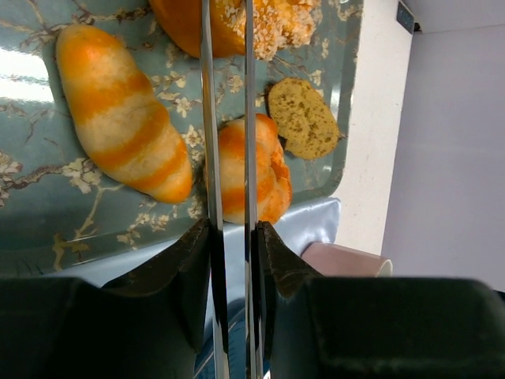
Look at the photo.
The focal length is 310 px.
Prompt: Quick one: in the image, is the pale golden bun right of the striped croissant or left of it?
Response: right

Prompt: Across the image, toward the flat bread slice, which way does the striped croissant need to go? Left or right?
Response: right

Prompt: Would getting the flat bread slice to the striped croissant involve moving it closer to the camera or farther from the camera?
Response: closer

Prompt: hey, quick one: if someone slid the striped croissant over to the pale golden bun, would it be getting closer to the camera or farther from it?
Response: farther

Prompt: vertically in the picture, does the striped croissant go down or up to reach the pale golden bun?
Response: down

